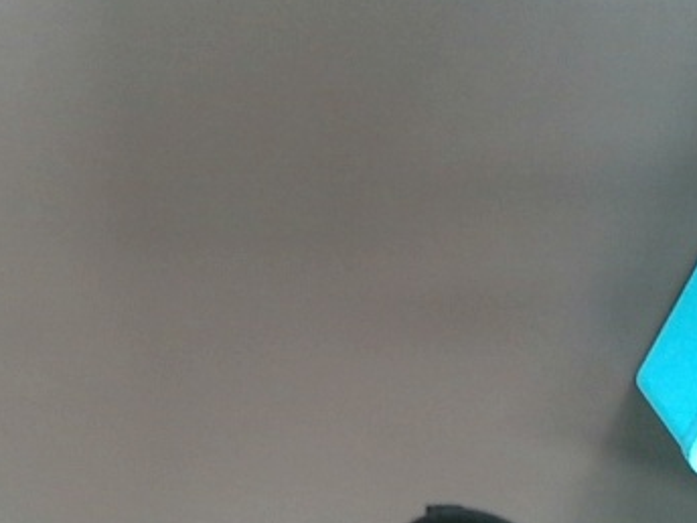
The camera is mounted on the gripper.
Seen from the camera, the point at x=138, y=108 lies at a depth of 18.9 inches.
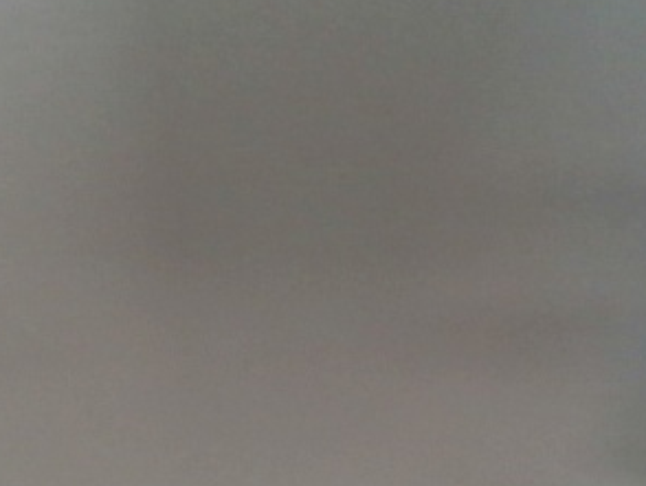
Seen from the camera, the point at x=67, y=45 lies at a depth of 18.9 inches.
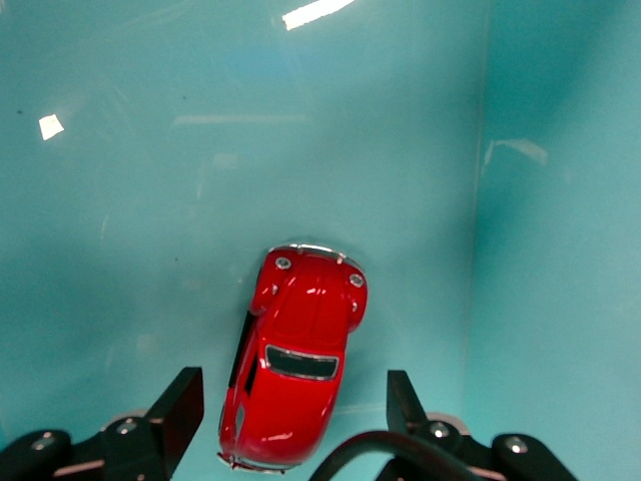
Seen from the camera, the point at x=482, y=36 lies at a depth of 6.3 inches.
